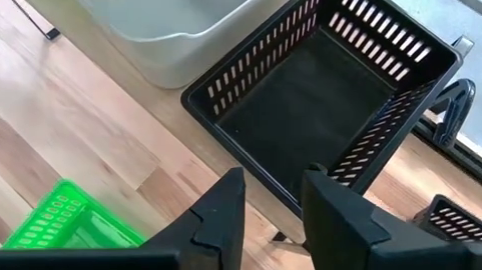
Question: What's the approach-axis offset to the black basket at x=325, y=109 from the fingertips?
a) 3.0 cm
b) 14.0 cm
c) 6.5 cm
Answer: b) 14.0 cm

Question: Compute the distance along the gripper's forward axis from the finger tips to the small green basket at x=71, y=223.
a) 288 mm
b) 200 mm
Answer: b) 200 mm

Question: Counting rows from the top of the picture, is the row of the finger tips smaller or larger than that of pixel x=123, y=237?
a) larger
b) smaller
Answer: b) smaller

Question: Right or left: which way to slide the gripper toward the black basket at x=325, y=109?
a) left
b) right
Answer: b) right

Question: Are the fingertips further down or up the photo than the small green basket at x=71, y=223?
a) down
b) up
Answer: b) up

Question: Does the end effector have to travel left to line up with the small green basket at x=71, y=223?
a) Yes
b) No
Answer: a) Yes

